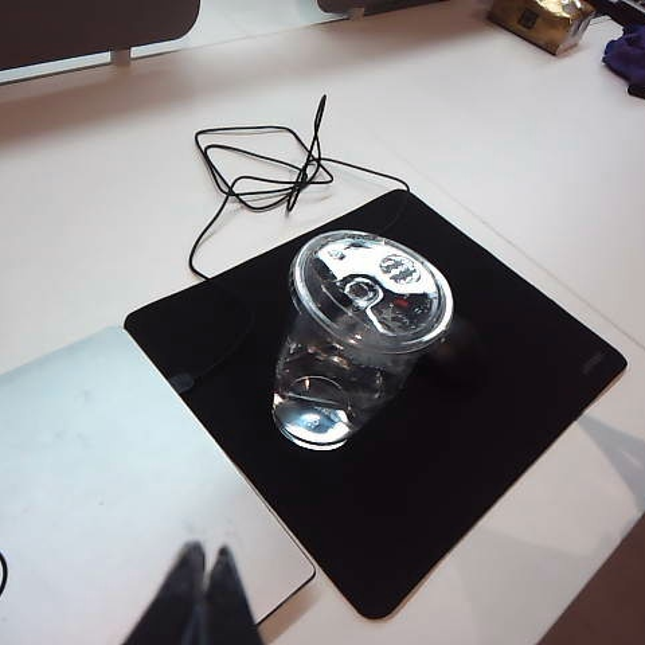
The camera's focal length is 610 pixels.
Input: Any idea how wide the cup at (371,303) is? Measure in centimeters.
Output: I'd estimate 8.2 cm.
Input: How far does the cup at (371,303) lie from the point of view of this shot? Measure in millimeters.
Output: It's 345 mm away.
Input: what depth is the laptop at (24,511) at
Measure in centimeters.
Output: It's about 36.6 cm away.
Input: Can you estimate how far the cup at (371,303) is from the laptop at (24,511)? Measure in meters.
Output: About 0.239 m apart.
